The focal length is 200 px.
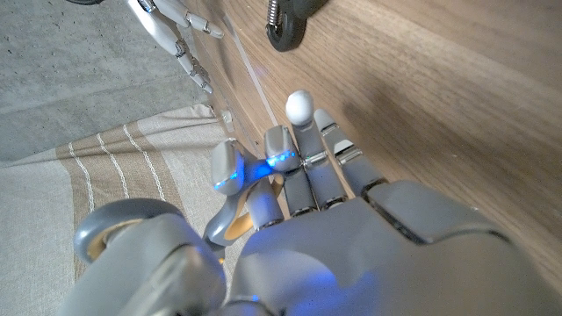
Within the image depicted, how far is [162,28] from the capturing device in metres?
0.367

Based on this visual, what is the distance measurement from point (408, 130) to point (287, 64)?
172mm

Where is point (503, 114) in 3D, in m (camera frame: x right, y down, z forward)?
(0.116, -0.023, 0.100)

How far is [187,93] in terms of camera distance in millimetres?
1000

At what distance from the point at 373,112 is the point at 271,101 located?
20.4 cm

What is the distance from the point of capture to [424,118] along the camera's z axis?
133 mm

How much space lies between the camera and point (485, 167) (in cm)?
11.3

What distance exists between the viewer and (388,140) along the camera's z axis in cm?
16.3

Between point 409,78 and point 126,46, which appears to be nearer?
point 409,78

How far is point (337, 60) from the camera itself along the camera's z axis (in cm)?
18.3

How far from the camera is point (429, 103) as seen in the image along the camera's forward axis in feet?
0.417

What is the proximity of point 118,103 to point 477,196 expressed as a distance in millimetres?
1147

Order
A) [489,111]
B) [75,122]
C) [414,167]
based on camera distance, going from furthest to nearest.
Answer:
[75,122], [414,167], [489,111]

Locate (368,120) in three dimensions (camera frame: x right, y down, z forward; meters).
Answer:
(0.082, -0.035, 0.175)

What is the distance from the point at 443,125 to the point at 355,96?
73 mm

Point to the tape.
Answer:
(252, 75)

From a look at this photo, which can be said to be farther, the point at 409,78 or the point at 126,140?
the point at 126,140

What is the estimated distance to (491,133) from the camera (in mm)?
106
